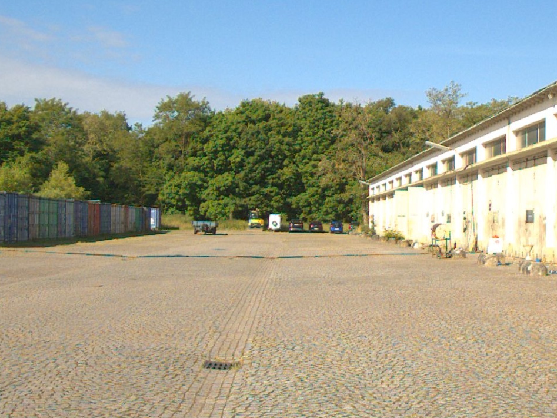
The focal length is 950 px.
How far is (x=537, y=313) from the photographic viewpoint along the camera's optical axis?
15014 mm

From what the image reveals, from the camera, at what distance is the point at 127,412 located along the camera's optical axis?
772 cm

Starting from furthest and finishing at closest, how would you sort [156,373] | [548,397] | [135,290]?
[135,290] > [156,373] > [548,397]

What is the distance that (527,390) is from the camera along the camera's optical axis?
8.40 m

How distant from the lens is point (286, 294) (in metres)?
20.0

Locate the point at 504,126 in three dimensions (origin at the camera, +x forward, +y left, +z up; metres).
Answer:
(38.34, -9.27, 3.20)

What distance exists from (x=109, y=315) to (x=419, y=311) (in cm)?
505

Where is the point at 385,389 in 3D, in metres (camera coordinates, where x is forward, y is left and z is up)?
(8.76, -0.99, -1.60)

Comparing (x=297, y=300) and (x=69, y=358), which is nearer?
(x=69, y=358)

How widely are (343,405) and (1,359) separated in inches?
170

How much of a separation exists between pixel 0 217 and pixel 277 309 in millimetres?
35040

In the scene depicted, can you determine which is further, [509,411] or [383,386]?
[383,386]

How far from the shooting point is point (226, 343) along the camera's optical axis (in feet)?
40.9

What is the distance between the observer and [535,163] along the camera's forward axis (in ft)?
112

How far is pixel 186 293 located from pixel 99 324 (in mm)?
5791

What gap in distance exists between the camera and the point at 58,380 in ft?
30.0

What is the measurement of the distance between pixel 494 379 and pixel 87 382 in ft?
12.7

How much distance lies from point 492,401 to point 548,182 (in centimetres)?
2487

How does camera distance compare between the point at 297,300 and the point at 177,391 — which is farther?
the point at 297,300

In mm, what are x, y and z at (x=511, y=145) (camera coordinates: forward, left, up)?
(37261, -9268, 2411)

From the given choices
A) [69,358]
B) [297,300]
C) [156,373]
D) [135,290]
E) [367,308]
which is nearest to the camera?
[156,373]

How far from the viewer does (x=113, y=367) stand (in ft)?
33.0

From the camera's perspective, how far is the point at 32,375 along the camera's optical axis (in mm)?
9420
